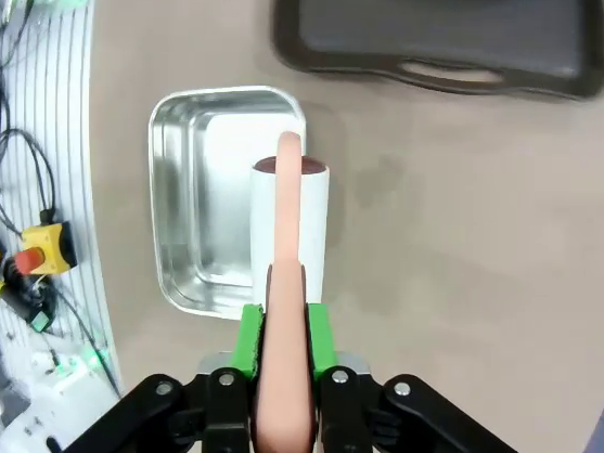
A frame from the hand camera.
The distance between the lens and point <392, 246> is 13.2 in.
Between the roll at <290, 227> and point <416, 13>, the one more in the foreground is the roll at <290, 227>.
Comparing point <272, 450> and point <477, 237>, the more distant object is point <477, 237>.
